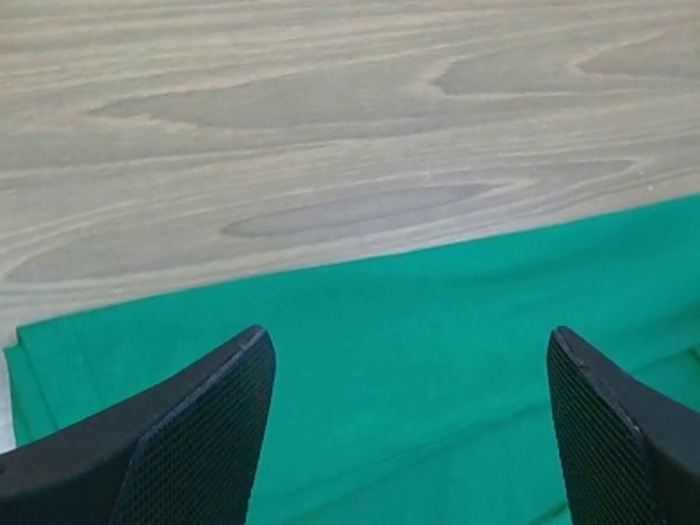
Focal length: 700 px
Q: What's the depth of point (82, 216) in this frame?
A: 0.344m.
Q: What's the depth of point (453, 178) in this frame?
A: 0.398m.
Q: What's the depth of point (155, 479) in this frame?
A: 0.092m.
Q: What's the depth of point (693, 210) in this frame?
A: 0.429m.
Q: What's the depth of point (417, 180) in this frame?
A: 0.392m.
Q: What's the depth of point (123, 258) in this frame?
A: 0.342m.
